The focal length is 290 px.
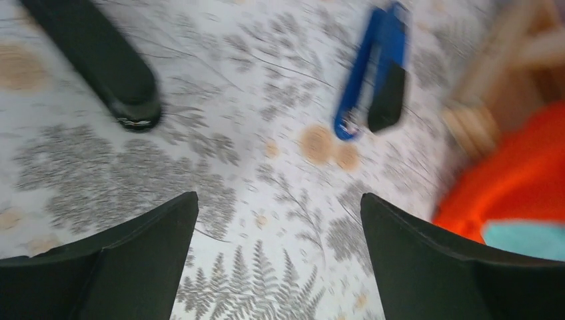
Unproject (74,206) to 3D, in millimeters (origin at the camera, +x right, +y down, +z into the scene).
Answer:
(-148, 31, 201)

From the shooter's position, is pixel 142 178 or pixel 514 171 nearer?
pixel 142 178

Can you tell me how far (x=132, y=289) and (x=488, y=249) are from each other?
0.105 m

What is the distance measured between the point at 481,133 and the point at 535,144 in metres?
0.060

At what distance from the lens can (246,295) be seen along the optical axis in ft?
0.860

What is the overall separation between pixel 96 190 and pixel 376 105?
0.773ft

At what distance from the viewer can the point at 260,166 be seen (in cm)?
26.4

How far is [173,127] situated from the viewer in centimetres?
22.9

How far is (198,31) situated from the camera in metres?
0.235

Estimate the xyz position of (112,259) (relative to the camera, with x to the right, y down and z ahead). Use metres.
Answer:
(-0.046, 0.026, 0.077)

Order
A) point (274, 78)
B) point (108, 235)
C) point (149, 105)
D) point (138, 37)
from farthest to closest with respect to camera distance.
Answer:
1. point (274, 78)
2. point (138, 37)
3. point (149, 105)
4. point (108, 235)

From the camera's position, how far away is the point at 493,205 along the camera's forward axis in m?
0.327

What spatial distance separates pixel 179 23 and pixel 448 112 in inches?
12.97

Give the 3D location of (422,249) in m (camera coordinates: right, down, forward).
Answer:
(0.042, 0.026, 0.086)

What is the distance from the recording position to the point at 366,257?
32.8cm

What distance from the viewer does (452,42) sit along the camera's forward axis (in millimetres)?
385

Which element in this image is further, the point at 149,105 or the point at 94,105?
the point at 94,105

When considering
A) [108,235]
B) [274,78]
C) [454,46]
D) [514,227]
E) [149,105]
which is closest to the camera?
[108,235]

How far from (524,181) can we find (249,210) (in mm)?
298

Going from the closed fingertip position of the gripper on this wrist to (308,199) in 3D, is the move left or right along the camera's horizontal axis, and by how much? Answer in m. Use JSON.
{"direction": "right", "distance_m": 0.027}

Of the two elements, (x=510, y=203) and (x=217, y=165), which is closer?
(x=217, y=165)

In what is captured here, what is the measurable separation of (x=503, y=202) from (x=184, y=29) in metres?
0.373

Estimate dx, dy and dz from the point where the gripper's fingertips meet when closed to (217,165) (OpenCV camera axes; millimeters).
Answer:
(-55, -16, 97)

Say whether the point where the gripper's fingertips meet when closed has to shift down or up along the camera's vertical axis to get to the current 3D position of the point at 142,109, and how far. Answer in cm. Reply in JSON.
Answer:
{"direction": "up", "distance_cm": 5.0}

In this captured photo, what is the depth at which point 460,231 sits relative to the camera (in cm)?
36.9

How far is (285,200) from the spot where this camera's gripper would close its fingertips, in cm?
12.9

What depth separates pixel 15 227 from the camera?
0.613 ft
